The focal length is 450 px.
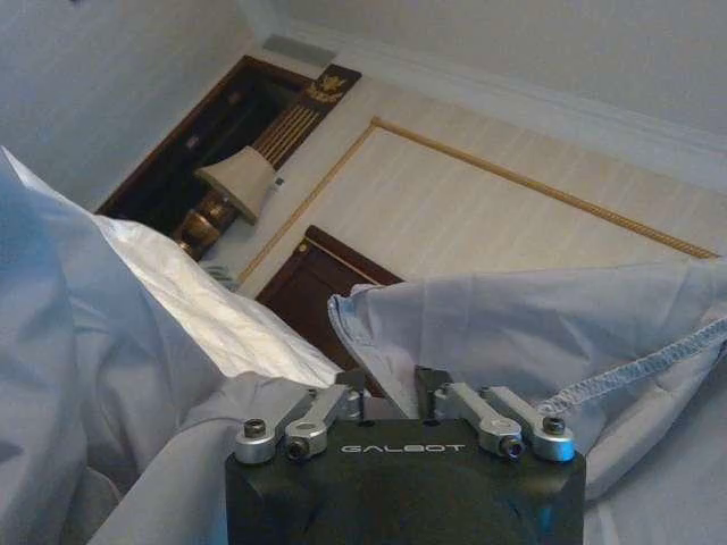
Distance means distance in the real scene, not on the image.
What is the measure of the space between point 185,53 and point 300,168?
4.693 feet

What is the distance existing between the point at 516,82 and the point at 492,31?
0.32m

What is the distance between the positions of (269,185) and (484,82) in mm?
1401

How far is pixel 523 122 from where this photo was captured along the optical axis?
2430 millimetres

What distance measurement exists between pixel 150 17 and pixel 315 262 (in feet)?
7.12

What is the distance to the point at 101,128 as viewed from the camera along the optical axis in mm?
3135

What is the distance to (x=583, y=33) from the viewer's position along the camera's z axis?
2.01 meters

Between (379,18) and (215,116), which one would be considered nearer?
(379,18)

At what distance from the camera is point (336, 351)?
214.5cm

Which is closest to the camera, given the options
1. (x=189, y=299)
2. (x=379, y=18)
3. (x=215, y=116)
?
(x=189, y=299)

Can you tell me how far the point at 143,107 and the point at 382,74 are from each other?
1.77 m

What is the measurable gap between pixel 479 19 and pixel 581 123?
756mm

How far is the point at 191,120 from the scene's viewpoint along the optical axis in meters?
3.45

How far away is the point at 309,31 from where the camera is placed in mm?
3409

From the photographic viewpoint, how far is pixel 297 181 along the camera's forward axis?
278.8 cm

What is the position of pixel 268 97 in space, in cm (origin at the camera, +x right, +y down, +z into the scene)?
(-78.6, -147.2, 362.1)

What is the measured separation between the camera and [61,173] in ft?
10.10

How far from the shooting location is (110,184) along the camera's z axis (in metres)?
3.36

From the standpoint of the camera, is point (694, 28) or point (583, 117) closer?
point (694, 28)

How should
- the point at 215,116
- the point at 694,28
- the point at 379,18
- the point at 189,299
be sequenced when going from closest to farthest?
the point at 189,299, the point at 694,28, the point at 379,18, the point at 215,116

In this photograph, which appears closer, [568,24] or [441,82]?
[568,24]

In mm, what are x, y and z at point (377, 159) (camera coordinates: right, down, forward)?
(74, -704, 2657)

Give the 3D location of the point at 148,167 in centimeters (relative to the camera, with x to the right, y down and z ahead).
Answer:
(-164.7, -83.9, 337.3)
